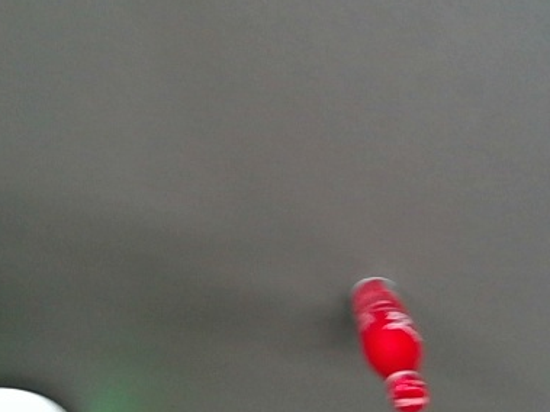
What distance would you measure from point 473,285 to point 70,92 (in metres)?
0.450

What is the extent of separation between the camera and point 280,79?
1.744 ft

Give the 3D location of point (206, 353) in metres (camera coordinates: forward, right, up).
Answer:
(0.609, -0.074, -0.162)

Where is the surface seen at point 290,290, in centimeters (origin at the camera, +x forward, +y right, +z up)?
(59.0, 1.7, -9.1)

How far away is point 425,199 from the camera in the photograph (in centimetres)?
56.3

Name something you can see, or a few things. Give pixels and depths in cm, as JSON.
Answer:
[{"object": "coke bottle", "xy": [391, 341], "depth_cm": 45.8}]

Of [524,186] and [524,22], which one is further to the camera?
[524,186]

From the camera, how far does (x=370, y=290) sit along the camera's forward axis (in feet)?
1.839

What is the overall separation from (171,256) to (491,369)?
1.246 feet

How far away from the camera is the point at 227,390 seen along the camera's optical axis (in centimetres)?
62.2

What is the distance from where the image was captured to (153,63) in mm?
527

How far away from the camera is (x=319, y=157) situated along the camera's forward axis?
0.552 metres

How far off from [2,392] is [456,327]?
0.506 m

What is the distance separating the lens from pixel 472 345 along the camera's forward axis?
61.0cm

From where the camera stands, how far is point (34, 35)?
1.709 ft

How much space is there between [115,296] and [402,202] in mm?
314

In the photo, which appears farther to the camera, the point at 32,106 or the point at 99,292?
the point at 99,292
